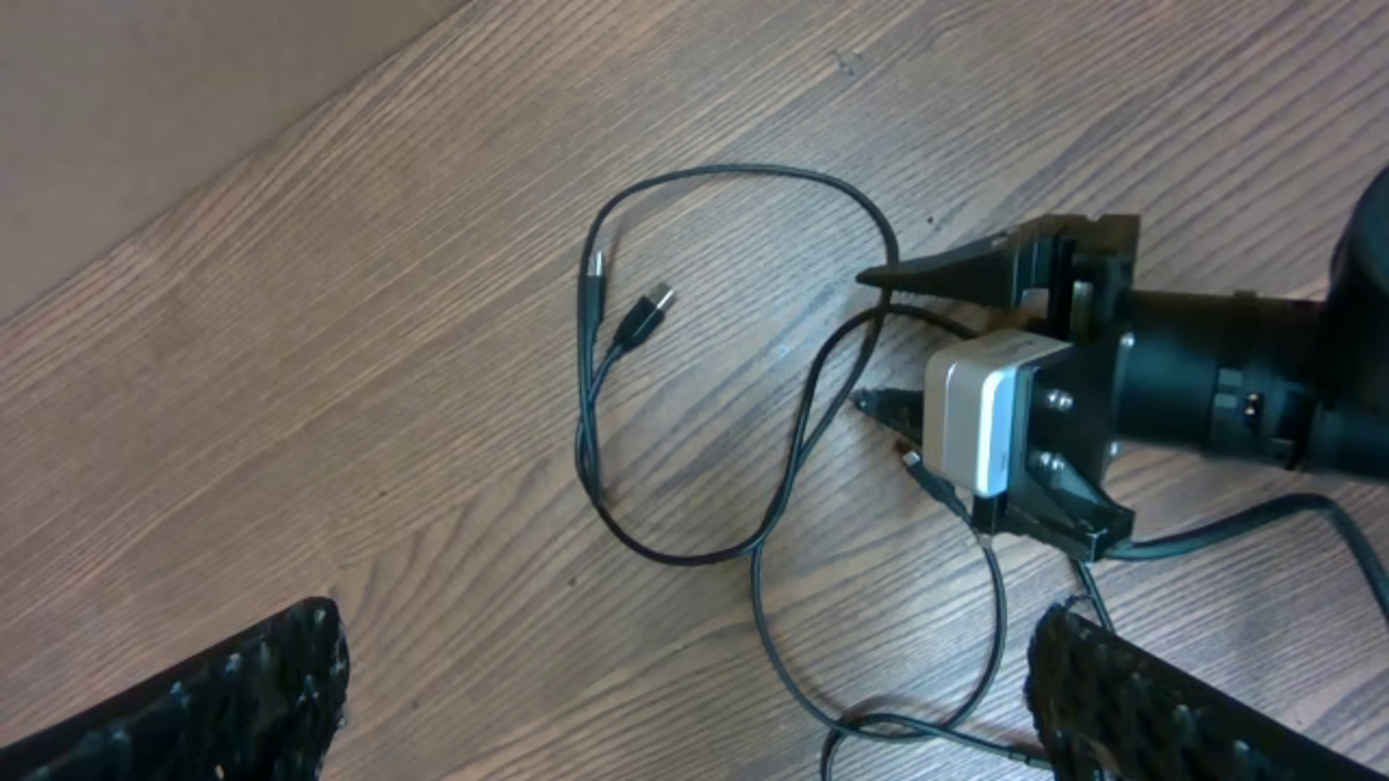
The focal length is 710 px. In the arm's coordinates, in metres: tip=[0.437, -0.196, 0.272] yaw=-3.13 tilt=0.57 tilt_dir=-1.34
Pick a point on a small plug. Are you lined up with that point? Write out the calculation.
Small plug: at (643, 317)
Where the gripper would land: (766, 507)
Error right in the image ≈ -0.065 m
Error up in the image ≈ 0.099 m
Image right, in the arm's axes = (cos(yaw), sin(yaw)) = (cos(-3.13), sin(-3.13)) = (-1.000, -0.012)
Image up, in the arm's axes = (-sin(yaw), cos(yaw)) = (0.012, -1.000)
Move = error right × image right + error up × image up = -0.065 × (-1.000, -0.012) + 0.099 × (0.012, -1.000) = (0.066, -0.098) m
Goal = tip + move = (0.437, -0.196) + (0.066, -0.098) = (0.503, -0.294) m
Length of the move = √(0.066² + (-0.098)²) = 0.118 m
Lined up (within 0.02 m)? 0.118 ≥ 0.02, so no
